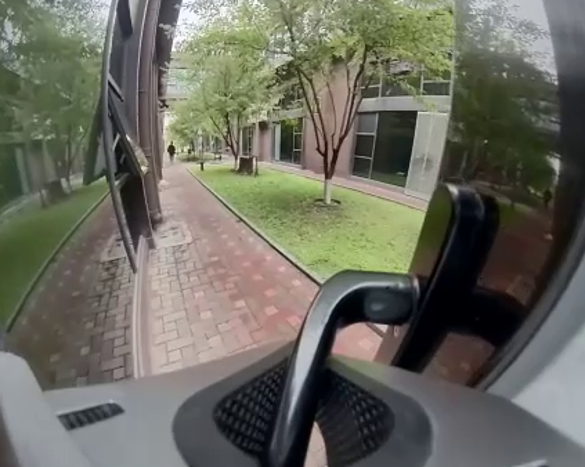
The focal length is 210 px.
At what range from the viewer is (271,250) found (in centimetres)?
257.6

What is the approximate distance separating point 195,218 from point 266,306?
257.8cm

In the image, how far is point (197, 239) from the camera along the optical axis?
2829 millimetres

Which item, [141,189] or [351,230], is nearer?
[141,189]

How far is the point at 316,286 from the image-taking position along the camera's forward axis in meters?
1.93

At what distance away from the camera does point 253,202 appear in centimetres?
440.6

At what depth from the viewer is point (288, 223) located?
3.38 m

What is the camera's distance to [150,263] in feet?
7.25

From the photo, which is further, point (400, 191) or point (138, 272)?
point (400, 191)

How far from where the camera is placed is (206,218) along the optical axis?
3595 millimetres

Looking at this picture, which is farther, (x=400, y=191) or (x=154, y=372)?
(x=400, y=191)

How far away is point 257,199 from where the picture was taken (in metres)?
4.66

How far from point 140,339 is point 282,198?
13.157 ft

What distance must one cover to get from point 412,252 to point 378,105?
19.763 ft

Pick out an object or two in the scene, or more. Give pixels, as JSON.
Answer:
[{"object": "black bracket", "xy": [451, 257]}]

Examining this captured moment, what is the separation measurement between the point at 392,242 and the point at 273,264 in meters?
1.73

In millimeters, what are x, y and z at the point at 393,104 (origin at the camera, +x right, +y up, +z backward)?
(3188, 4210, -5666)

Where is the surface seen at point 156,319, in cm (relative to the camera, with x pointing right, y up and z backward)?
(-110.4, -68.7, -145.2)
